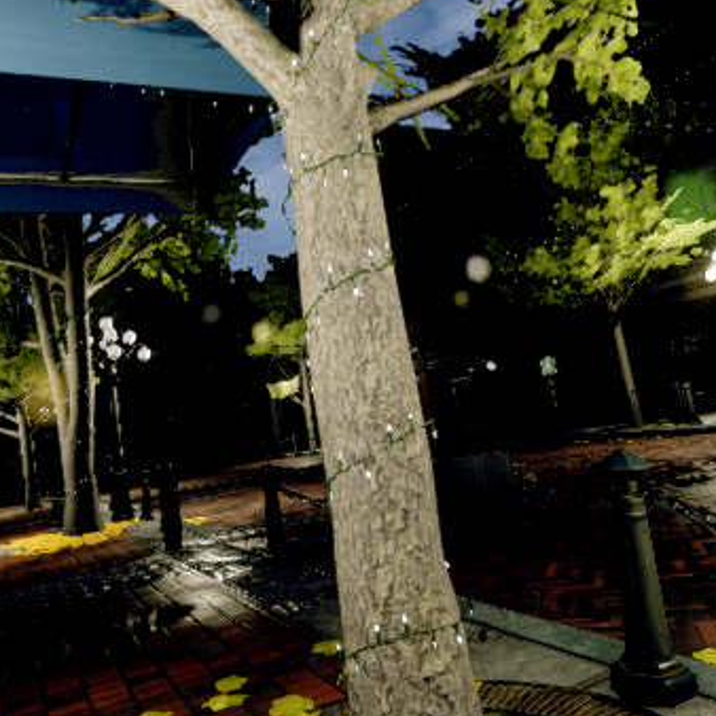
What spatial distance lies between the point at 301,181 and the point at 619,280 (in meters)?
15.5

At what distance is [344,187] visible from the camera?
2147mm

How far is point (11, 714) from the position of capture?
137 inches

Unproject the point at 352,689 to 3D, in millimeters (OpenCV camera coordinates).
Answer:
(-15, 955, 2060)

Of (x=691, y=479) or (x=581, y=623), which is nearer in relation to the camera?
(x=581, y=623)

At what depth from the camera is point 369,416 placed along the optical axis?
2036 mm

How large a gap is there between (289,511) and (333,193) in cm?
968

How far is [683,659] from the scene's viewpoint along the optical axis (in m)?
2.83

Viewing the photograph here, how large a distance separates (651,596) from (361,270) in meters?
1.64

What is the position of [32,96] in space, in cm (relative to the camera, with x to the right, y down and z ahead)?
(-238, -193, 480)

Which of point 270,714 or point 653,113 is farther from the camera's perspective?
point 653,113

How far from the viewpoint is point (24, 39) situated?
3103 mm

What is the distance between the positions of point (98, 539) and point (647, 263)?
11739 mm

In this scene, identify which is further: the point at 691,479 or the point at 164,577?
the point at 691,479

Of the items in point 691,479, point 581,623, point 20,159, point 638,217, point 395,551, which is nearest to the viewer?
point 395,551

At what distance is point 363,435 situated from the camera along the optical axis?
80.1 inches

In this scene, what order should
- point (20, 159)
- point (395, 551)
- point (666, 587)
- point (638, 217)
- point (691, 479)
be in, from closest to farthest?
point (395, 551), point (666, 587), point (20, 159), point (691, 479), point (638, 217)

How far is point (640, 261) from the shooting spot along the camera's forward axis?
50.3ft

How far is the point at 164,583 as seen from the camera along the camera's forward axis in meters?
6.20

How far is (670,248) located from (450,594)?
15.5 m

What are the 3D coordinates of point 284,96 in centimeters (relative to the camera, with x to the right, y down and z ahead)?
(-24, -88, 219)

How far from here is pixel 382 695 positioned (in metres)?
1.95

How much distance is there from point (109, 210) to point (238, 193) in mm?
7803
